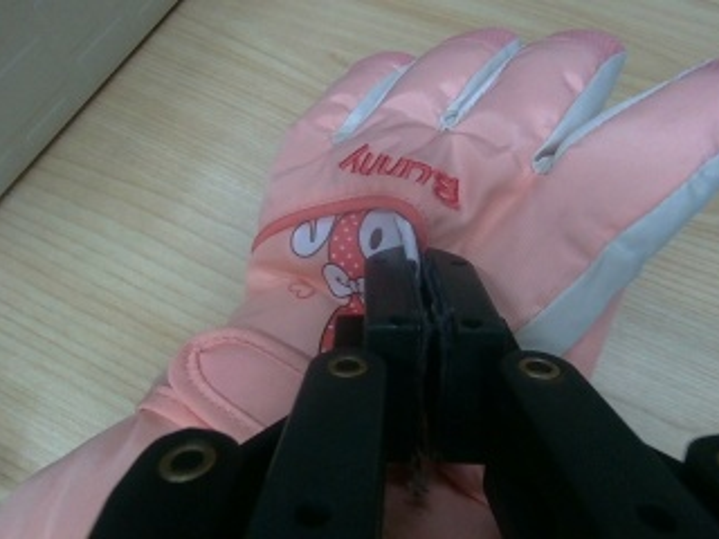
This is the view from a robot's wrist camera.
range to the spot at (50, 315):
183 mm.
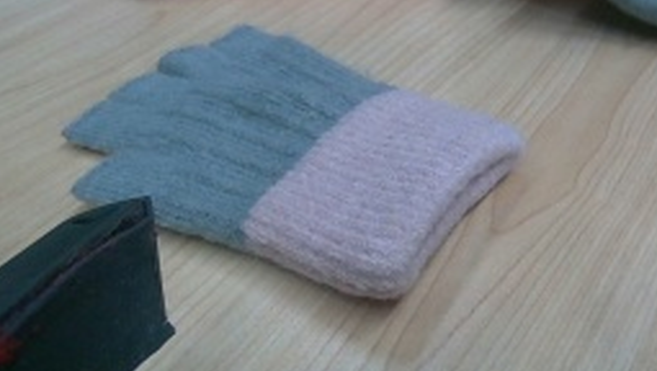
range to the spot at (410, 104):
190 mm.
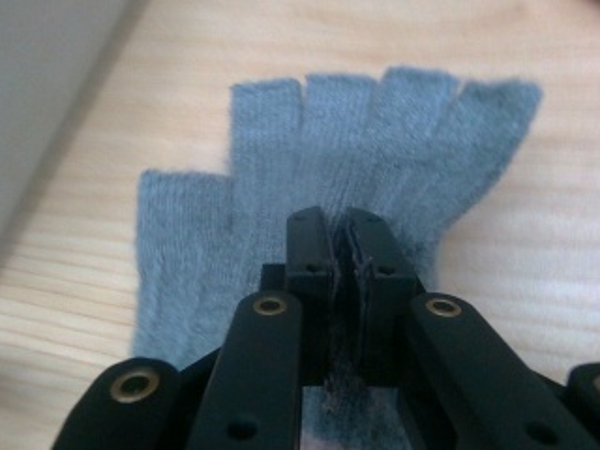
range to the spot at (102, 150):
171 mm.
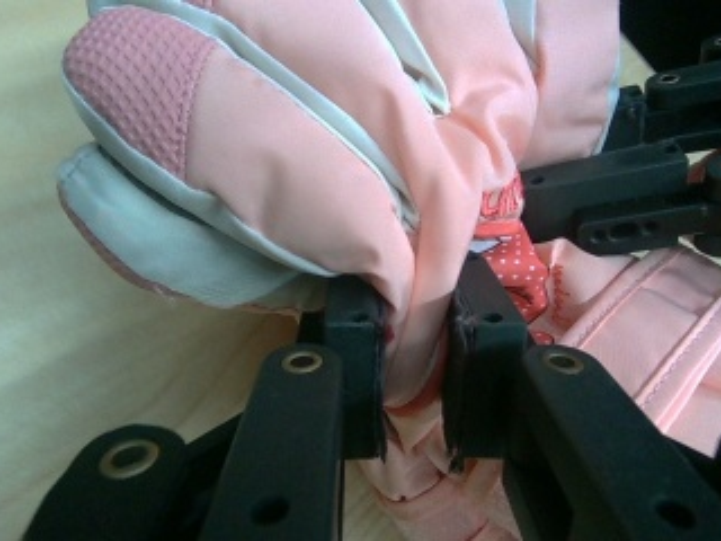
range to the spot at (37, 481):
123 mm.
